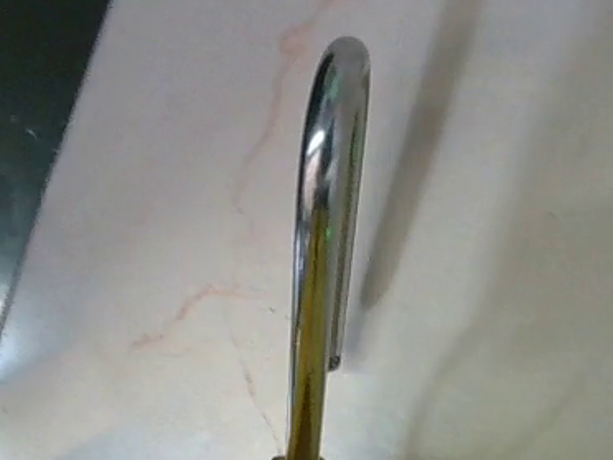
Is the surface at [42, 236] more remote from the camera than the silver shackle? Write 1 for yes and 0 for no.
1
